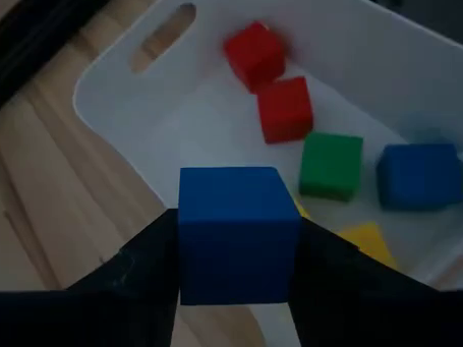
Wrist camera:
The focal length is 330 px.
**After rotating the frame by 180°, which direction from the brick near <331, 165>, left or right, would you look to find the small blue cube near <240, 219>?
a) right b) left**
a

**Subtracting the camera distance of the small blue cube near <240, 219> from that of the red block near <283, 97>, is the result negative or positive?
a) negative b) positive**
b

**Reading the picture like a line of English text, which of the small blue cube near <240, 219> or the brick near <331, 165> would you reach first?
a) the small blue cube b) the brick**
a

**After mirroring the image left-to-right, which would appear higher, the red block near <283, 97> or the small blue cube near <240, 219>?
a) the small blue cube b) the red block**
b

